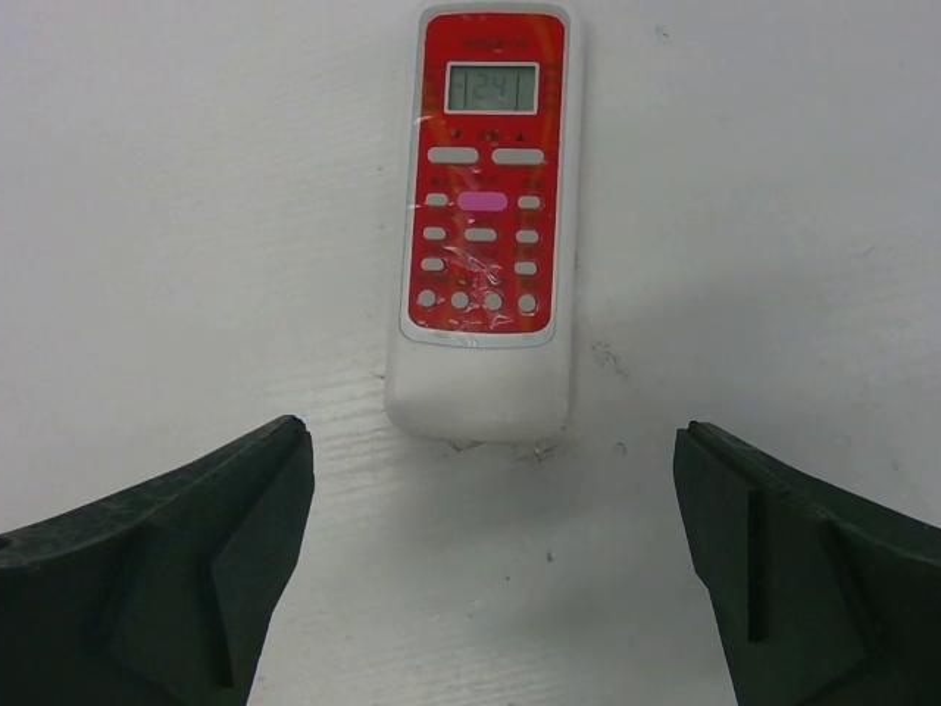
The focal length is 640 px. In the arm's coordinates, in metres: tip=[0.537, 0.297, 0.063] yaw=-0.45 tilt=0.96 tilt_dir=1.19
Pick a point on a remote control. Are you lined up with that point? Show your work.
Remote control: at (482, 222)
Where the gripper would land if it went straight down: (506, 425)
Error right in the picture ≈ -0.007 m
Error up in the picture ≈ 0.058 m
Picture right, in the arm's axes = (cos(yaw), sin(yaw)) = (cos(-0.45), sin(-0.45)) = (0.900, -0.435)
Picture up, in the arm's axes = (-sin(yaw), cos(yaw)) = (0.435, 0.900)
Move = error right · picture right + error up · picture up = -0.007 · (0.900, -0.435) + 0.058 · (0.435, 0.900) = (0.019, 0.055) m
Goal = tip + move = (0.537, 0.297) + (0.019, 0.055) = (0.556, 0.352) m
Length of the move = √(0.019² + 0.055²) = 0.058 m
Lined up (within 0.02 m)? 0.058 ≥ 0.02, so no
